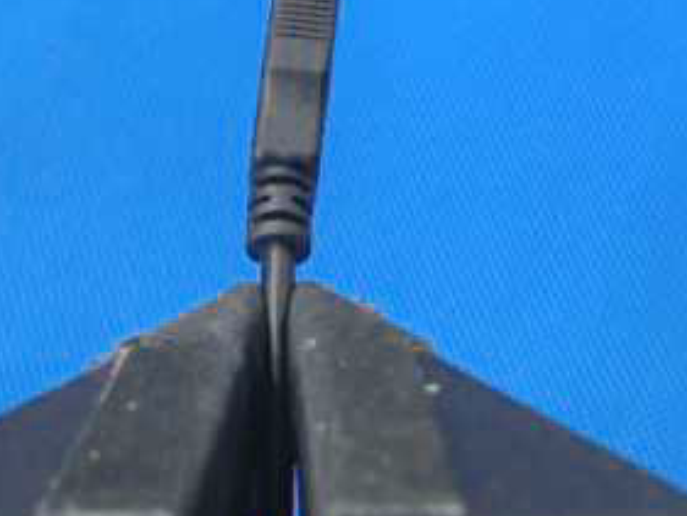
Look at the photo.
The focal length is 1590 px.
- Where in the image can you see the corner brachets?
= No corner brachets visible
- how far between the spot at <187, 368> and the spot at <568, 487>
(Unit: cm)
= 3.9
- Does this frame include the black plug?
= Yes
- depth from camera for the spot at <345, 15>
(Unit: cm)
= 28.1
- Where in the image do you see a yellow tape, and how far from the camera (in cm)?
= No yellow tape visible
